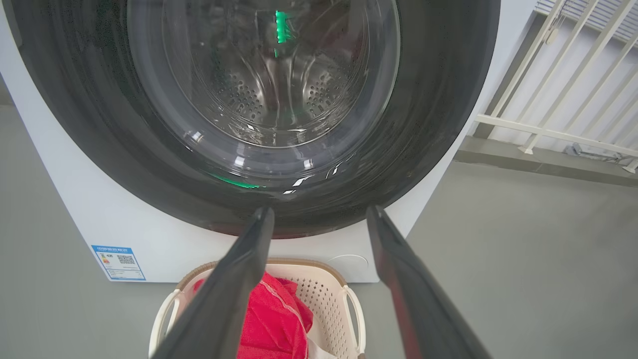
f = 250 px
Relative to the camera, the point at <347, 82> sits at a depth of 32.9 cm.
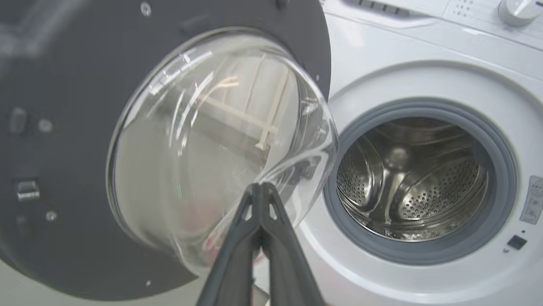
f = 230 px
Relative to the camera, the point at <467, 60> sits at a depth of 39.0 cm.
